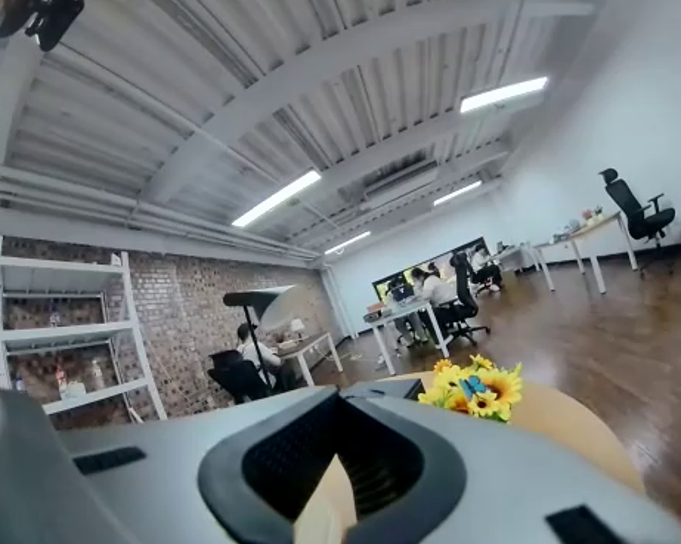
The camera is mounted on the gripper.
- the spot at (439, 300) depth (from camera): 2.69 m.
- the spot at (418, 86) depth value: 2.10 m.
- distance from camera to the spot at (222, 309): 3.03 m.
